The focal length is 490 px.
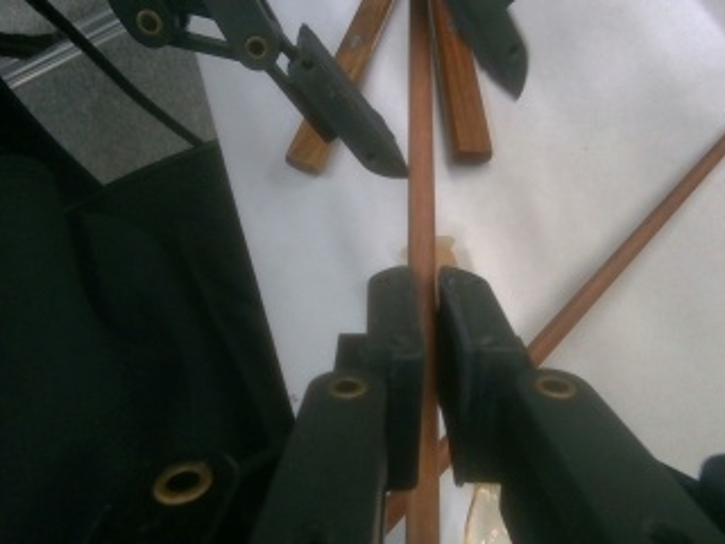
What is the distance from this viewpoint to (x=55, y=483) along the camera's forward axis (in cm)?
19.2

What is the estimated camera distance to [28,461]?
0.194 metres

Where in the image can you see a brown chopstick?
(422, 171)

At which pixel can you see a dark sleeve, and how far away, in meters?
[71, 341], 0.218 meters

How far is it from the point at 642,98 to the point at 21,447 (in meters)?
0.280

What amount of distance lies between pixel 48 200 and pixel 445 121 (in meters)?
0.208

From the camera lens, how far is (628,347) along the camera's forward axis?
169 mm

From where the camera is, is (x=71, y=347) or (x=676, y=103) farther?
(x=71, y=347)

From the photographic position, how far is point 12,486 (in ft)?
0.619

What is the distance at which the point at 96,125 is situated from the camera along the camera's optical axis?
3.590 ft

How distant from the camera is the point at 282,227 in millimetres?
211

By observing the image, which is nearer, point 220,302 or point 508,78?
point 508,78

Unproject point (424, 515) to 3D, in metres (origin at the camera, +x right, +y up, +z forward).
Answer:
(0.011, -0.044, 0.088)

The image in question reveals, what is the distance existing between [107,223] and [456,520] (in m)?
0.255

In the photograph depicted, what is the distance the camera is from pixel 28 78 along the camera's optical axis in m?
1.170

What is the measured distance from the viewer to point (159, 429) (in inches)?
8.64

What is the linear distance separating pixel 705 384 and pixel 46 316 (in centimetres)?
26.3

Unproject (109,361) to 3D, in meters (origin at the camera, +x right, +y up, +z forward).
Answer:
(-0.111, -0.039, 0.220)

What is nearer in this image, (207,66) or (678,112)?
(678,112)
